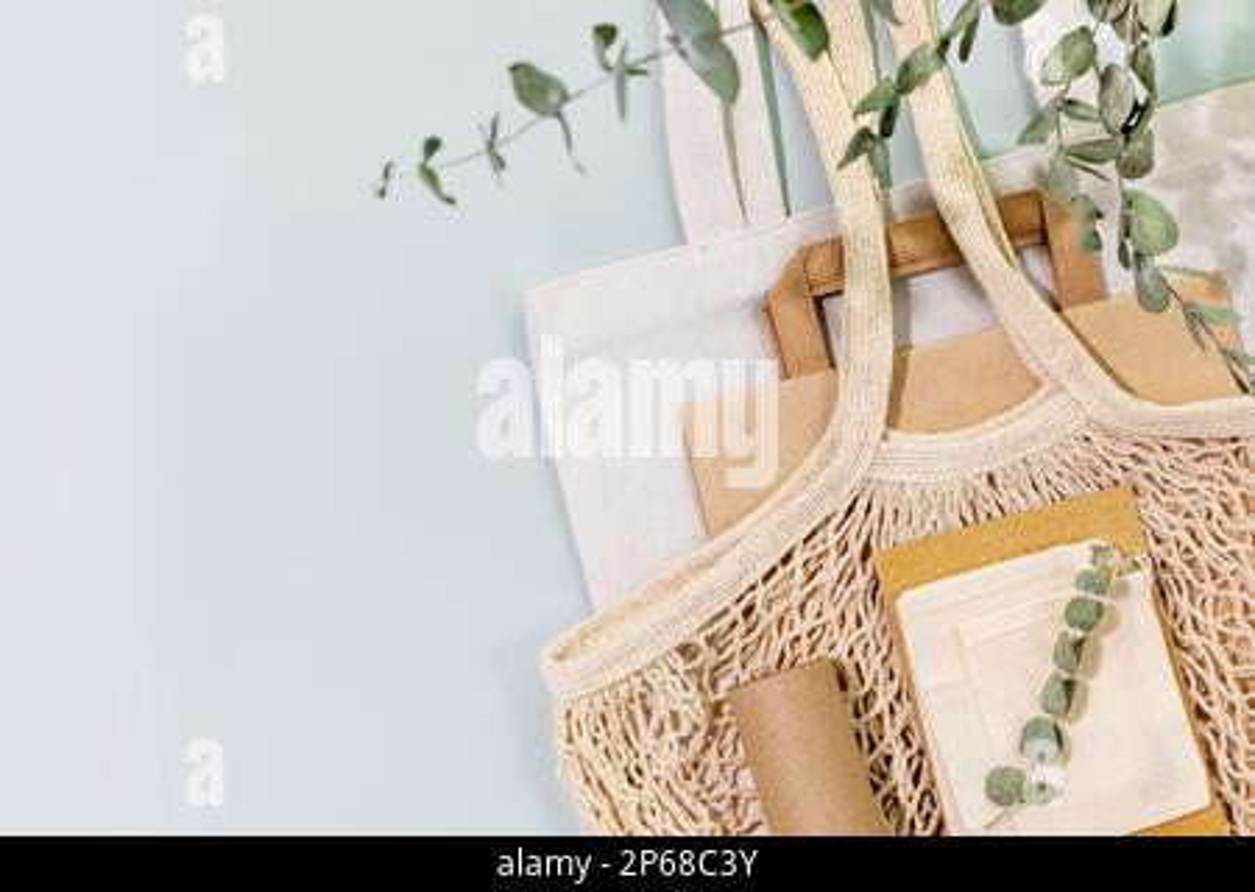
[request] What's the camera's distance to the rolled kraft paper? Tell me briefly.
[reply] Around 3.9 feet.
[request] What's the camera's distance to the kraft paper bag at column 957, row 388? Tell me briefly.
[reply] Around 4.1 feet.
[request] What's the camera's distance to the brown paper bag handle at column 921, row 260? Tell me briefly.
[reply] Around 4.1 feet.
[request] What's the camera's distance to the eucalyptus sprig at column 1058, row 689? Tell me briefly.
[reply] Around 3.9 feet.
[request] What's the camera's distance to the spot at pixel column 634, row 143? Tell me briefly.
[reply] Around 4.3 feet.
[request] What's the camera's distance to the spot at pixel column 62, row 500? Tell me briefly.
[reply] Around 4.3 feet.
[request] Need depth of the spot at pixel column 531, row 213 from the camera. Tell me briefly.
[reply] Maybe 4.3 feet.
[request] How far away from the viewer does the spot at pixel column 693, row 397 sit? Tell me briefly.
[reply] Close to 4.2 feet.
